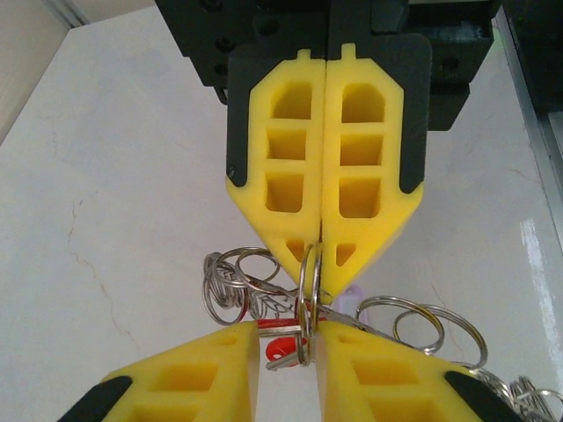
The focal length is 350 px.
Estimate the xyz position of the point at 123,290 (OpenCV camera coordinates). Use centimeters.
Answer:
(-15.6, 7.9, 33.9)

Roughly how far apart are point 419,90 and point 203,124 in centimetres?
36.5

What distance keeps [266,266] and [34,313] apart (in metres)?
0.259

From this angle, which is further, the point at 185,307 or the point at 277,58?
the point at 185,307

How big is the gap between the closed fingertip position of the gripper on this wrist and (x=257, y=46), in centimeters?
8.0

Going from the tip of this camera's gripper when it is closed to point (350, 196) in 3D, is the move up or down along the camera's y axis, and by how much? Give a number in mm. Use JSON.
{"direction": "up", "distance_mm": 39}

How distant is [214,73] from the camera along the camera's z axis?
0.410ft

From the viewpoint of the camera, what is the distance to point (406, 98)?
3.37 inches

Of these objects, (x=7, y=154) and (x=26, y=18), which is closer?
(x=7, y=154)

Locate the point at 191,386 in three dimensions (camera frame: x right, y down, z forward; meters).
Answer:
(-0.018, 0.035, 0.069)

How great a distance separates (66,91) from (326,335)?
25.28 inches

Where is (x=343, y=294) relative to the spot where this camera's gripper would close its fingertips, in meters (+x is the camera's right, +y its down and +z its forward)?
(0.047, 0.031, 0.178)

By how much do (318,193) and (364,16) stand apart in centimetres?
4.7

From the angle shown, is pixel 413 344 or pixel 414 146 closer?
pixel 414 146

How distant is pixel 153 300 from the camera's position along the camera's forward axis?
32.3cm

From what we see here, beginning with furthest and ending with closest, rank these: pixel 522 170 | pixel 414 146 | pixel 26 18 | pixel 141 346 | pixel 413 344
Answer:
pixel 26 18 → pixel 141 346 → pixel 522 170 → pixel 413 344 → pixel 414 146

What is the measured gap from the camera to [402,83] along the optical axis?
0.281ft

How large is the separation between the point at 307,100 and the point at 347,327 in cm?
6.0

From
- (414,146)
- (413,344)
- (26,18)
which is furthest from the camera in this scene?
(26,18)

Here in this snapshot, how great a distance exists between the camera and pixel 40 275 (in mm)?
384

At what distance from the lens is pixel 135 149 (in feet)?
1.428

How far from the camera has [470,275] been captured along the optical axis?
0.821ft

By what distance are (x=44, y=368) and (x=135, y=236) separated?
0.480 ft

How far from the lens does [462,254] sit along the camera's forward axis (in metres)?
0.259

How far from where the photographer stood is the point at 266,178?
0.092 m

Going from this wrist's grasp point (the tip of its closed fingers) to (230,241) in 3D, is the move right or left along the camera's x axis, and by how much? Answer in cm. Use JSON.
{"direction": "left", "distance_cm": 5.1}

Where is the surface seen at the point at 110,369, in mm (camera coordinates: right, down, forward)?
(-152, 141, 303)
